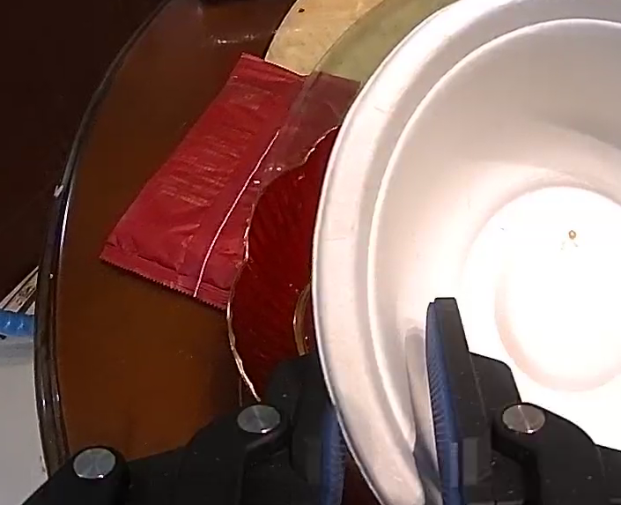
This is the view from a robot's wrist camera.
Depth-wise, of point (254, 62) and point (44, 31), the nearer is point (254, 62).
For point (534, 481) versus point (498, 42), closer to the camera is point (534, 481).
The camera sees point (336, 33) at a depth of 40.7 cm.
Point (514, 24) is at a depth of 11.3 cm.
